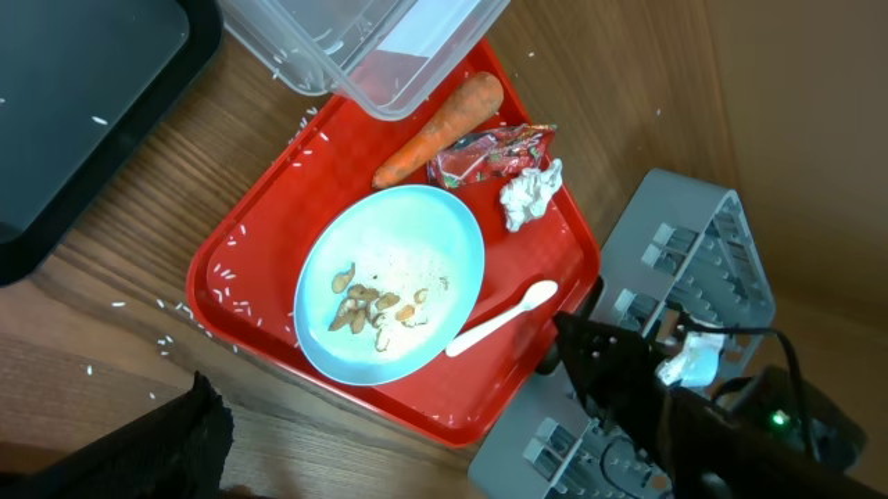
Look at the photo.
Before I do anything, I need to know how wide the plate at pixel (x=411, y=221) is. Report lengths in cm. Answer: 18.2 centimetres
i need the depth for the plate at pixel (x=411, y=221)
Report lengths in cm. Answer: 38.3 centimetres
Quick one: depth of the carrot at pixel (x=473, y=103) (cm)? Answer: 35.0 centimetres
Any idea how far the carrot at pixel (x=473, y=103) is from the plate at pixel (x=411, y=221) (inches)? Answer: 4.3 inches
